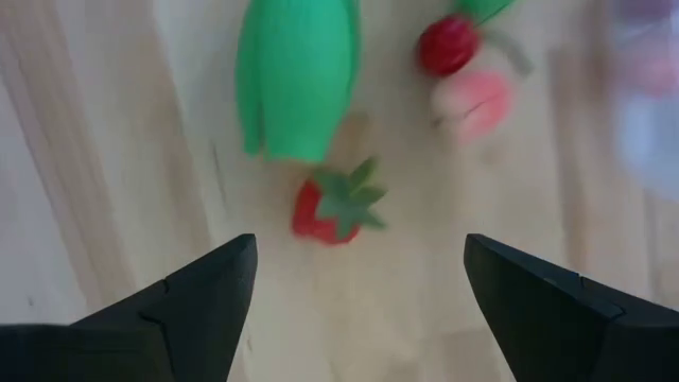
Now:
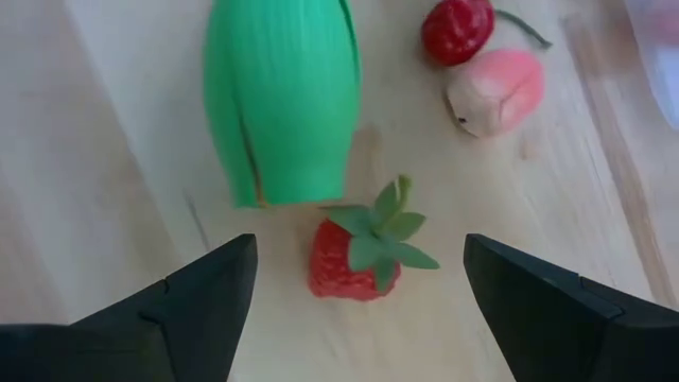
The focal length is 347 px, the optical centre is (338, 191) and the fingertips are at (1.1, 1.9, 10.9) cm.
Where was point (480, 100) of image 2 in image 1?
[449, 109]
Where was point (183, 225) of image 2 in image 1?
[205, 164]
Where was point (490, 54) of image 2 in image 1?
[469, 72]
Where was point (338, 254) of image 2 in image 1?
[313, 203]
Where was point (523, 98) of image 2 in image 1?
[484, 113]
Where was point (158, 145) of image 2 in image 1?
[197, 97]
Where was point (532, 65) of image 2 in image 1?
[499, 87]
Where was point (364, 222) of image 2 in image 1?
[339, 186]
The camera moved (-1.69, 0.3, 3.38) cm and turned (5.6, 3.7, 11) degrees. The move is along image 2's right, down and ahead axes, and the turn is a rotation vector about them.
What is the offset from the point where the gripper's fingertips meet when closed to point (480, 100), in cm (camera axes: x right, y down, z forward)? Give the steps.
Match in image 1: (449, 109)
Lens distortion: small
With the camera's turn undone = (449, 109) rotated by (-5.6, -3.7, -11) degrees = (409, 128)
Shift in x = 409 − 480 = -71 px
Pixels from centre = 409 − 338 = 71 px
Depth = (focal length × move right − pixels from centre × move ahead) ÷ shift = (347 × (-1.69) − 71 × 3.38) ÷ (-71) = (-586.43 − 239.98) ÷ (-71) = -826.41 ÷ (-71) = 11.6 cm
Right of the camera = (x − centre x) × depth ÷ focal length = (480 − 338) × 11.6 ÷ 347 = 4.7 cm
Down from the camera = (y − centre y) × depth ÷ focal length = (100 − 191) × 11.6 ÷ 347 = -3.0 cm
From the fingertips = (right, down, depth) − fingertips = (4.7, -3.0, 11.6) − (1.1, 1.9, 10.9) = (3.6, -4.9, 0.7) cm
Would closing now pinch that exact spot? no
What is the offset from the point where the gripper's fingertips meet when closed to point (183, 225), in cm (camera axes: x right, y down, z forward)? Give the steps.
Match in image 1: (205, 164)
Lens distortion: small
With the camera's turn undone = (205, 164) rotated by (-5.6, -3.7, -11) degrees = (179, 226)
Shift in x = 179 − 183 = -4 px, too small to triangulate
Depth by eye ≈ 12.8 cm
Right of the camera = (x − centre x) × depth ÷ focal length = (183 − 338) × 12.8 ÷ 347 = -5.7 cm
Down from the camera = (y − centre y) × depth ÷ focal length = (225 − 191) × 12.8 ÷ 347 = 1.3 cm
From the fingertips = (right, down, depth) − fingertips = (-5.7, 1.3, 12.8) − (1.1, 1.9, 10.9) = (-6.8, -0.6, 1.9) cm
Would closing now pinch that exact spot? no
